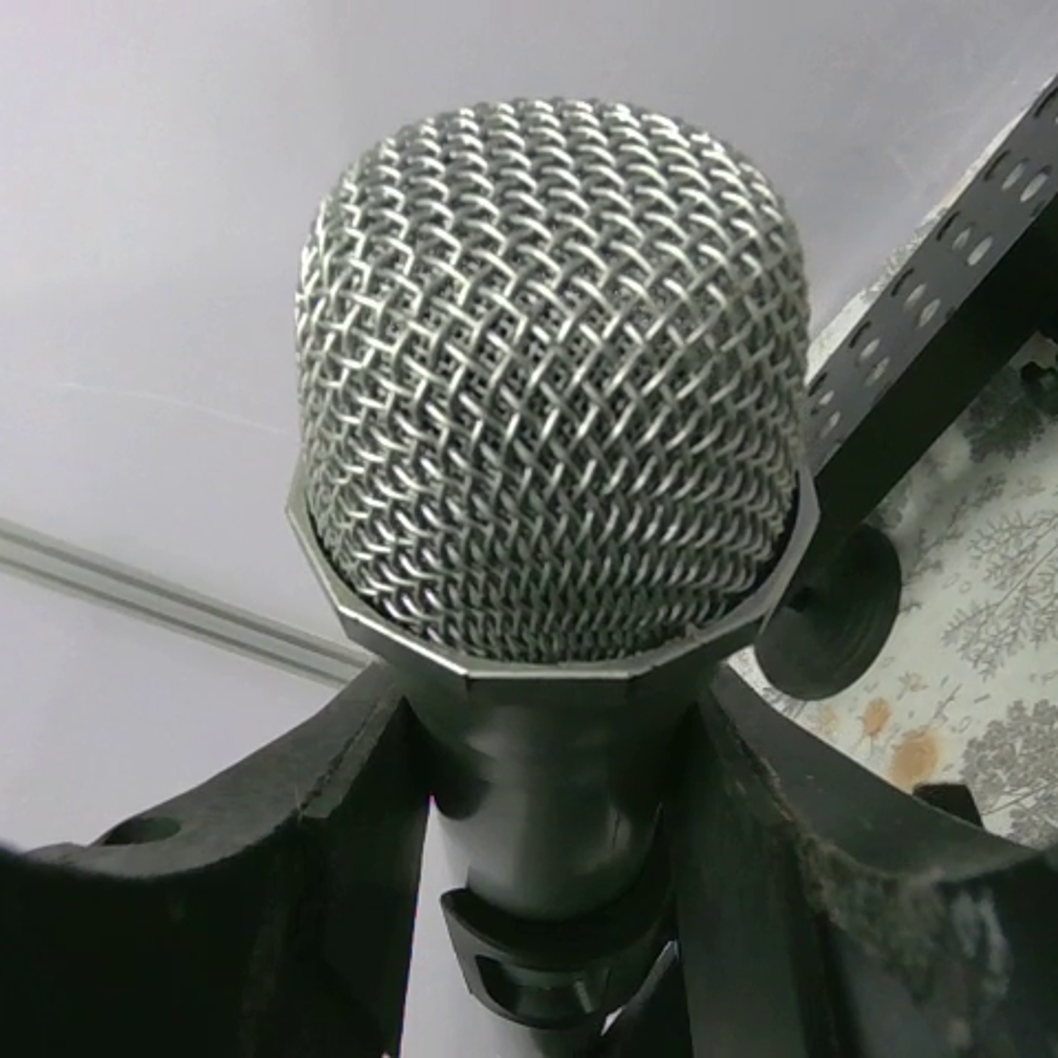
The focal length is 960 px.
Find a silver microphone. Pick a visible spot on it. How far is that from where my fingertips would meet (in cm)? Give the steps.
Where the fingertips would meet: pixel (546, 657), depth ≈ 14.9 cm
Silver microphone: pixel (552, 501), depth ≈ 7.4 cm
Ahead = object depth − fingertip depth = 7.4 − 14.9 = -7.5 cm
Right of the fingertips ≈ 0.1 cm
Down from the fingertips ≈ -2.1 cm
Distance = √(ahead² + right² + down²) = √((-7.5)² + 0.1² + (-2.1)²) = 7.8 cm
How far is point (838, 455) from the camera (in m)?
0.440
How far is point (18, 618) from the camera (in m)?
0.787
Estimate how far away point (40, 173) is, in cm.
62.3
